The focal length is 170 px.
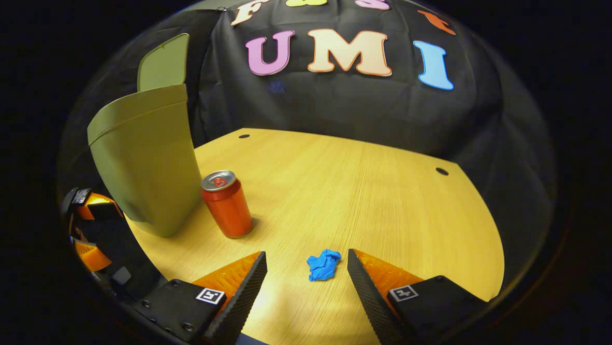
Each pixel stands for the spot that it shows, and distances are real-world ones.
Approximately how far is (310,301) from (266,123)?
911 mm

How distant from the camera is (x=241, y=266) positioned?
0.350 feet

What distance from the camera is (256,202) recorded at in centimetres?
33.5

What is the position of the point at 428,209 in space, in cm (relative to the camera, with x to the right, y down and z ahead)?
(29.1, 8.6, 31.7)

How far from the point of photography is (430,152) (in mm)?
630

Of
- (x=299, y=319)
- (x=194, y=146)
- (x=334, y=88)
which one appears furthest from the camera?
(x=194, y=146)

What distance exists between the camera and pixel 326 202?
0.342m

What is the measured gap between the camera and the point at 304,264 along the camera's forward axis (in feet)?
0.678

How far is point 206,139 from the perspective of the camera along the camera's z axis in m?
1.016

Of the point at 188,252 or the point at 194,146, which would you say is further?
the point at 194,146

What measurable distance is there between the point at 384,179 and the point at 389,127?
1.215 feet

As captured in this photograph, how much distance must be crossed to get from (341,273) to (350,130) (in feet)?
2.258

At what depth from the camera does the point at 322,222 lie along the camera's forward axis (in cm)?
28.8

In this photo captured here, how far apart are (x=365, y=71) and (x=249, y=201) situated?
28.17 inches

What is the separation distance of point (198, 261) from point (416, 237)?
38.1 cm

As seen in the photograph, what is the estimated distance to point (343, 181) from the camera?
41.8cm

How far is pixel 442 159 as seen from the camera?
0.615 metres

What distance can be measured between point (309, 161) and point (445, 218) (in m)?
0.426

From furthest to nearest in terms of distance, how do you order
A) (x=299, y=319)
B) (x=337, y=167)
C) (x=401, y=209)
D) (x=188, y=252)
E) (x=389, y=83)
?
(x=389, y=83)
(x=337, y=167)
(x=401, y=209)
(x=188, y=252)
(x=299, y=319)

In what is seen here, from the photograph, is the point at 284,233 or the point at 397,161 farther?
the point at 397,161

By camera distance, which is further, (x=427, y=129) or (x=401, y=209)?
(x=427, y=129)

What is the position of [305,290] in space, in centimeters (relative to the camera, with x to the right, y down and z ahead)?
(0.1, 16.6, 16.6)

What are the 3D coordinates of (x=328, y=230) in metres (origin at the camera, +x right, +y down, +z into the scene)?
(0.038, 0.109, 0.269)
